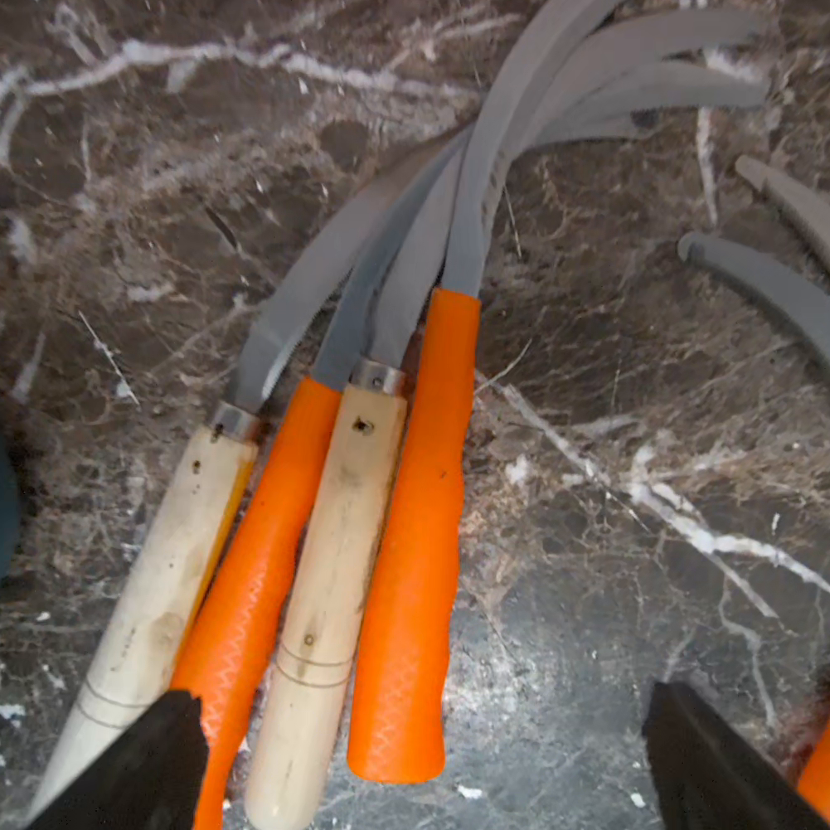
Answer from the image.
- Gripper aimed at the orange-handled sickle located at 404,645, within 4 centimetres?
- no
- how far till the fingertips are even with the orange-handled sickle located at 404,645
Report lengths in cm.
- 6.0 centimetres
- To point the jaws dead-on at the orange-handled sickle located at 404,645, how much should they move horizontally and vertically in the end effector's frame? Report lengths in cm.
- left by 0.8 centimetres, then down by 5.3 centimetres
